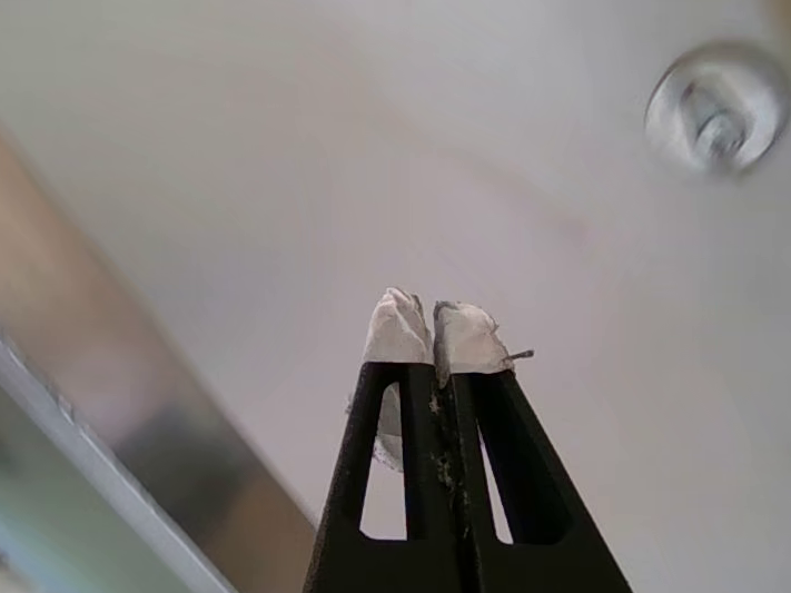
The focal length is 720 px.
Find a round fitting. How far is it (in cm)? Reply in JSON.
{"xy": [715, 111], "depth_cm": 31.2}
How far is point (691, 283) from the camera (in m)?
0.35
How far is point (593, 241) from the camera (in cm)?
36.1
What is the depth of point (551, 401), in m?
0.41
